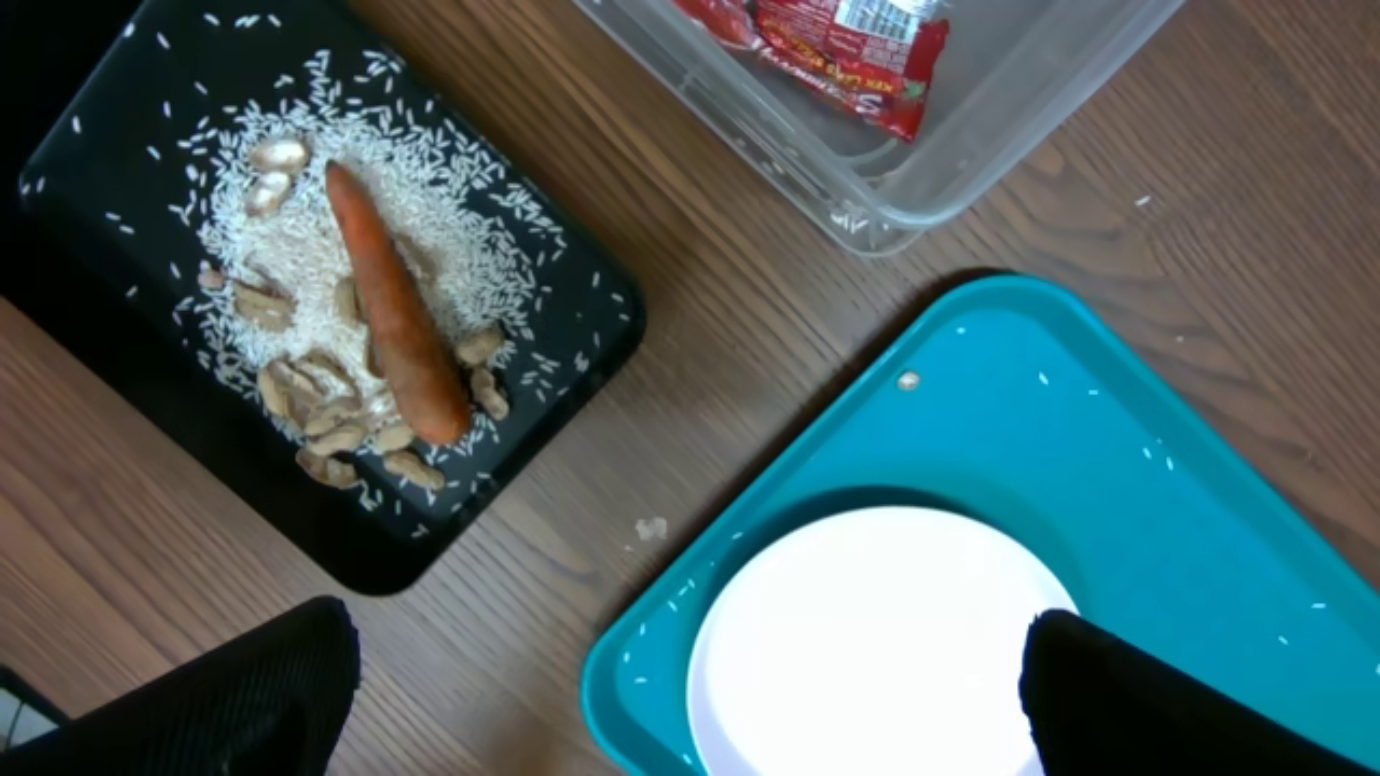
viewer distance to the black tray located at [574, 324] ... 31.8 cm.
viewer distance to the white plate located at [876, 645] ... 33.3 cm.
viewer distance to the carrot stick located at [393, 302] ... 30.0 cm.
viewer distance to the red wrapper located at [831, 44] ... 27.3 cm.
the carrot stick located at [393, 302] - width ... 2.4 cm.
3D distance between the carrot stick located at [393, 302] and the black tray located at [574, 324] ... 7.8 cm.
